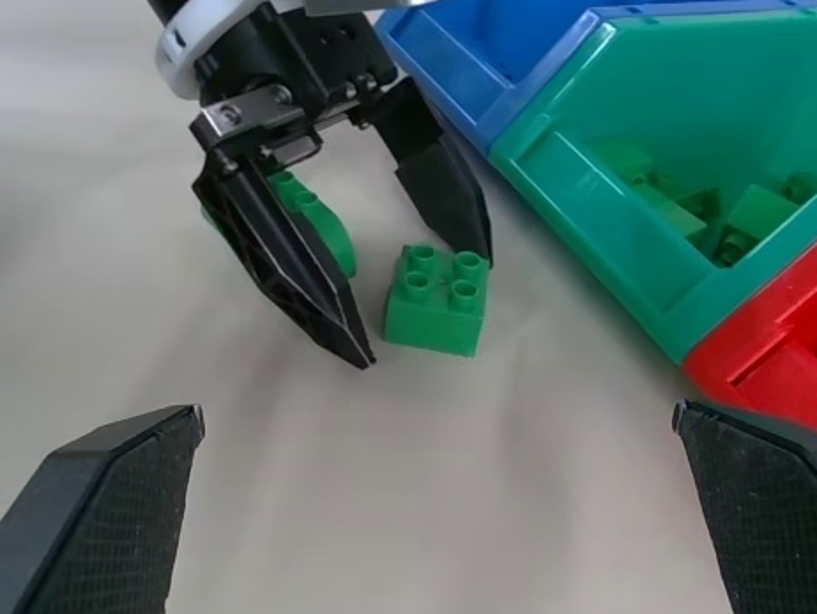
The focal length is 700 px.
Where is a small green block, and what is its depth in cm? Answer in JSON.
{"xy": [759, 211], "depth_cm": 26.5}
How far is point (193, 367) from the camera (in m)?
0.224
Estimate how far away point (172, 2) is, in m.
0.210
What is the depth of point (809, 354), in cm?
19.8
